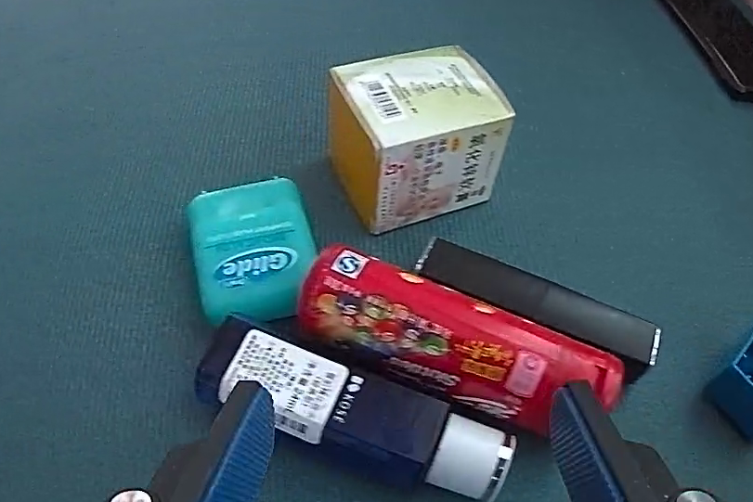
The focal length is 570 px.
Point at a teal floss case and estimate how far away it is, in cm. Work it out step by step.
Pixel: (250, 246)
Edges: (193, 266), (315, 240)
Size in pixels = sqrt((315 - 193)^2 + (266 - 240)^2) = 125 px
Real size ≈ 4.0 cm
Depth = focal length * real size / size in pixels = 570 * 4.0 / 125 = 18.2 cm
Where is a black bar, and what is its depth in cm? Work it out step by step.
Pixel: (537, 301)
Edges: (429, 244), (652, 359)
Size in pixels = sqrt((652 - 429)^2 + (359 - 244)^2) = 251 px
Real size ≈ 8.1 cm
Depth = focal length * real size / size in pixels = 570 * 8.1 / 251 = 18.4 cm
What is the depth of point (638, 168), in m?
0.245
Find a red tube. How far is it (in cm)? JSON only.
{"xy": [452, 342], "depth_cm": 14.7}
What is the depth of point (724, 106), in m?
0.288
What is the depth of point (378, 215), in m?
0.196
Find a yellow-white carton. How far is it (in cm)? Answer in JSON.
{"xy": [419, 136], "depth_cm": 17.4}
